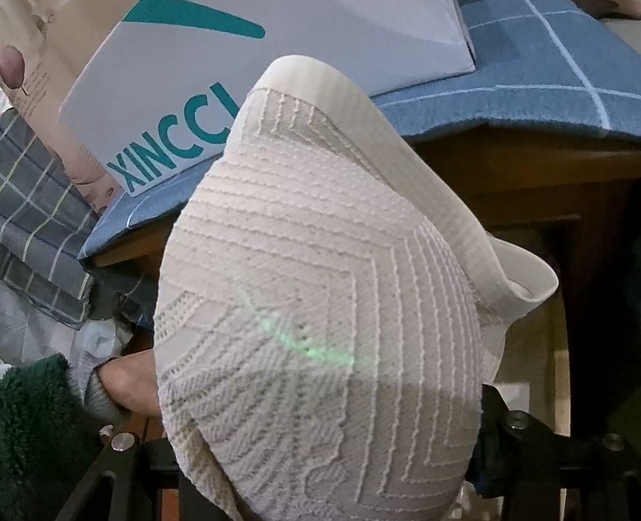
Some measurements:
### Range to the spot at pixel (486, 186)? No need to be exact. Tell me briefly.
Close to 12 centimeters.

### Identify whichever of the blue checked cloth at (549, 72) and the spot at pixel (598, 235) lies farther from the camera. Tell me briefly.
The spot at pixel (598, 235), by depth.

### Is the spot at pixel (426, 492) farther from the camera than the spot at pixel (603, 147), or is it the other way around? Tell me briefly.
The spot at pixel (603, 147) is further away.

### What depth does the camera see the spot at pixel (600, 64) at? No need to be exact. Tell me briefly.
Somewhere near 9 centimeters.

